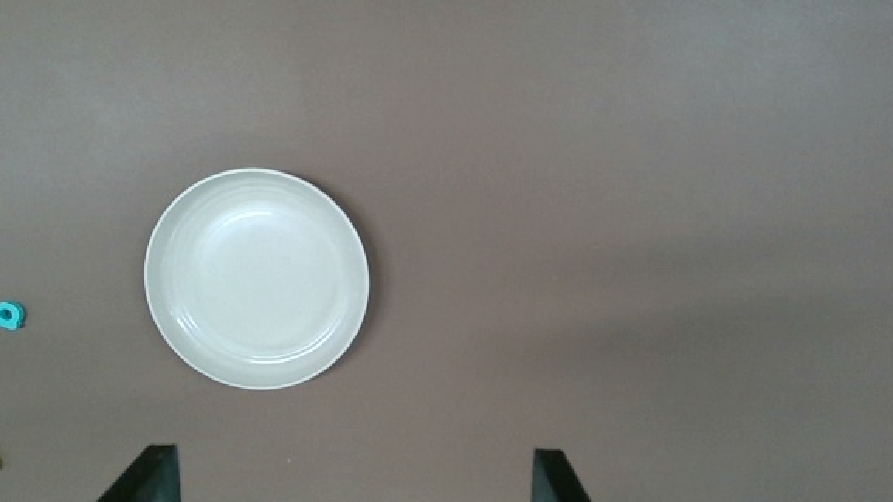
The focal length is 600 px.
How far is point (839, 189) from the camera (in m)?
0.52
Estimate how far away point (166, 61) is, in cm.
51.9
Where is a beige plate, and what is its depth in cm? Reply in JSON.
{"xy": [259, 276], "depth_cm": 54.4}
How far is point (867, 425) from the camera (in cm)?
55.4
